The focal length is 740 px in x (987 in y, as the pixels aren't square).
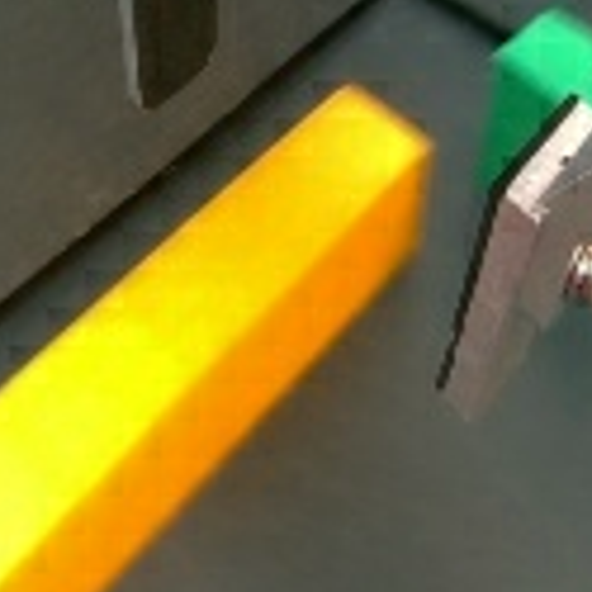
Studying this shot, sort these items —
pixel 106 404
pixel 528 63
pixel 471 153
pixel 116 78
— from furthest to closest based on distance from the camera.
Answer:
pixel 471 153, pixel 116 78, pixel 528 63, pixel 106 404

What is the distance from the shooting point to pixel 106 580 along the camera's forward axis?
20.5cm

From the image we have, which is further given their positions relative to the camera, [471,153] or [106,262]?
[471,153]

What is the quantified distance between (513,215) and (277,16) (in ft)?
0.729

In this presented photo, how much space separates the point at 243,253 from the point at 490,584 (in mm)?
101

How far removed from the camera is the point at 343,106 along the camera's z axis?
258 millimetres

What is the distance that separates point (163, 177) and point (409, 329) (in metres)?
0.108

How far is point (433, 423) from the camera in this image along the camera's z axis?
23.6cm

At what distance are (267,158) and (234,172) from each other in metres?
0.054

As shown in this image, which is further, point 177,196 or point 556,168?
point 177,196

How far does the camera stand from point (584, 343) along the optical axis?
0.828 ft

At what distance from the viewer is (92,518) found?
7.39 inches

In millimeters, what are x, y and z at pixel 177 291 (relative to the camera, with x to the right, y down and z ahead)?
(-35, -1, 215)

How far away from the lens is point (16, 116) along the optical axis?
25.6 centimetres

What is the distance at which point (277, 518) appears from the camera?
0.716 ft

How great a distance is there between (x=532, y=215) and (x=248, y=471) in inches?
5.34

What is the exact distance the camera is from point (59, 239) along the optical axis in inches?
10.34

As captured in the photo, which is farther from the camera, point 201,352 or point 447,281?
point 447,281

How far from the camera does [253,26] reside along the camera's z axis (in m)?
0.309

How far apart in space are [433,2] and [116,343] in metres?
0.220

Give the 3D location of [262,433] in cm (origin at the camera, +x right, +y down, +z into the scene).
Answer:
(-1.1, 3.3, 23.4)

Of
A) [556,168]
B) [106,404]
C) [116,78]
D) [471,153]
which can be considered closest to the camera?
[556,168]

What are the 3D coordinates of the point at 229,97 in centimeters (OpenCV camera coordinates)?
(-2.7, -6.1, 30.5)
